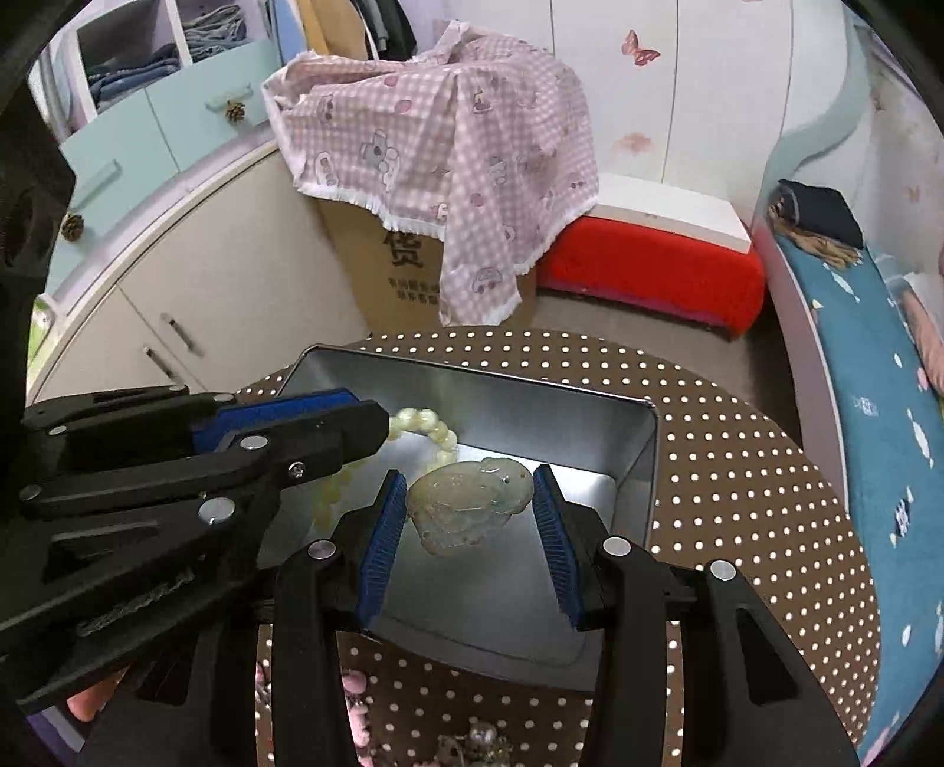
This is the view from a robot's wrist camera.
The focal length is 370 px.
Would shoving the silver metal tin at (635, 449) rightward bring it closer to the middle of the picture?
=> no
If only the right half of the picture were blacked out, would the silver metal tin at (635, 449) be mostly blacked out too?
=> yes
